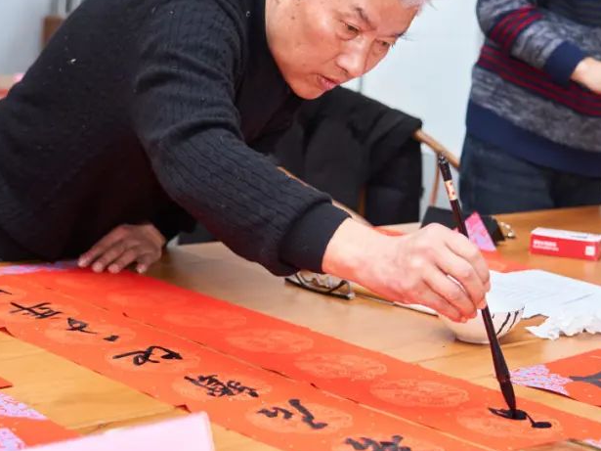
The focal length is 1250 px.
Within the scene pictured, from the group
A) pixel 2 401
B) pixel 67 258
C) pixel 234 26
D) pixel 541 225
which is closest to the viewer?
pixel 2 401

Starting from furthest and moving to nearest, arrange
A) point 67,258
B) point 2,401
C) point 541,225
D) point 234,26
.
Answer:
point 541,225 → point 67,258 → point 234,26 → point 2,401

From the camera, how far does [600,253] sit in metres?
2.07

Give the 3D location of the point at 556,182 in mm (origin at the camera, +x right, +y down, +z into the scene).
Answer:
(544, -91, 2652)

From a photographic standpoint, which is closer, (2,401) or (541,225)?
(2,401)

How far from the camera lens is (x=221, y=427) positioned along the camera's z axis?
1149 mm

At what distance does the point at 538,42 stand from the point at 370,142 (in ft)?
2.04

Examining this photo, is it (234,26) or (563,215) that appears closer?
(234,26)

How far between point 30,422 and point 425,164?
18.4 ft

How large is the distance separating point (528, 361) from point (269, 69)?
0.48 m

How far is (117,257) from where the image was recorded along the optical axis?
1748 mm

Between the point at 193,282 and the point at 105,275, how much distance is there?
123mm

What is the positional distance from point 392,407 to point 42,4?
19.7 feet

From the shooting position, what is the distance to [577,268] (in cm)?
197

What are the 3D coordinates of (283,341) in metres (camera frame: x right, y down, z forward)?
(-0.02, 0.13, 1.45)

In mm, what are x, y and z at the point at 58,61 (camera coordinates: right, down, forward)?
(-311, -210, 1595)

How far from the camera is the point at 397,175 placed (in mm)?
2924

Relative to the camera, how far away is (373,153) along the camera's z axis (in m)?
2.90

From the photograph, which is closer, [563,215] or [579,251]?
[579,251]

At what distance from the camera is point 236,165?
1.30 m

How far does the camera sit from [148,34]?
145 cm

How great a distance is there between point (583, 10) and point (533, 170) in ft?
1.13

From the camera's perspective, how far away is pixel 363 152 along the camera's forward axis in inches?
114
